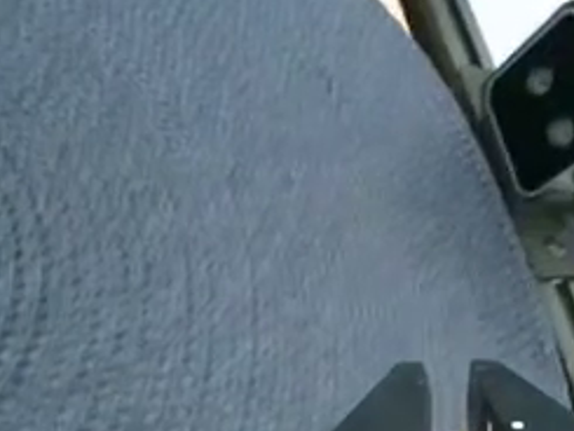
what depth is the spot at pixel (165, 235) at
A. 0.096m B. 0.349m C. 0.184m D. 0.665m
C
From the camera, how far is the spot at pixel (265, 26)?
A. 0.411m B. 0.234m C. 1.265m D. 0.721m
B
Guess how far the spot at pixel (258, 291) is from the lens.
A. 0.093m B. 0.185m C. 0.370m
B
what's the real distance the spot at pixel (265, 26) to the spot at pixel (558, 315)
A. 0.578m B. 0.267m C. 0.124m D. 0.057m
C
i need the depth for the spot at pixel (162, 338)
A. 0.057m B. 0.098m C. 0.169m
C
